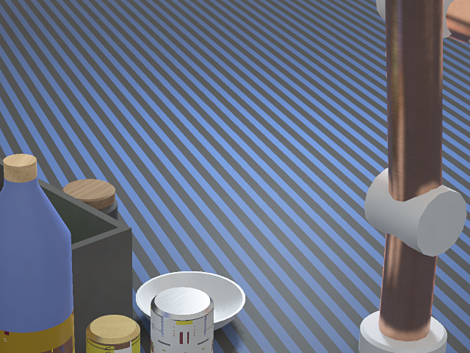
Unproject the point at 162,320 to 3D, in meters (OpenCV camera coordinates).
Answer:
(-0.074, 0.147, 1.211)

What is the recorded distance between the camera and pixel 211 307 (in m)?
1.227

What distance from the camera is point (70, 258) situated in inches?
43.94

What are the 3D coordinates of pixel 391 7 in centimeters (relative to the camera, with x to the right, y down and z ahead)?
(15.6, -16.8, 117.8)

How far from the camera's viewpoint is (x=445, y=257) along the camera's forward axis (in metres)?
1.606

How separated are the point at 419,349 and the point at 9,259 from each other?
0.495 meters

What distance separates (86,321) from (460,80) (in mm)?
1236

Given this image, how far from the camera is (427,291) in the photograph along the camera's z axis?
1319mm

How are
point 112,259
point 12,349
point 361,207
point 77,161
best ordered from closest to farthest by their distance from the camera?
point 12,349 < point 112,259 < point 361,207 < point 77,161

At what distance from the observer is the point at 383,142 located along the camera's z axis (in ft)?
6.529

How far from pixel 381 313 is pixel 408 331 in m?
0.037

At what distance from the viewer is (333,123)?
6.771 feet

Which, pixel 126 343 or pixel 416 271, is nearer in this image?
pixel 126 343

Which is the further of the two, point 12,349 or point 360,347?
point 360,347

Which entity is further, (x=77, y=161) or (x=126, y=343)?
(x=77, y=161)

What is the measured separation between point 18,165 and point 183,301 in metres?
0.256

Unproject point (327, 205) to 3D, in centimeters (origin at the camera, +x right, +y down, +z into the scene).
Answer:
(13.7, 4.3, 175.1)

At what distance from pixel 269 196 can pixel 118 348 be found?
2.199 feet

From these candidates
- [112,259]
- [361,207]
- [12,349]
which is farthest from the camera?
[361,207]

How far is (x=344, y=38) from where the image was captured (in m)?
2.538

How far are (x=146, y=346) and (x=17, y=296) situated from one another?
319 mm

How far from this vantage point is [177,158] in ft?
6.240

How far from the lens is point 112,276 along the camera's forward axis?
128.1 cm
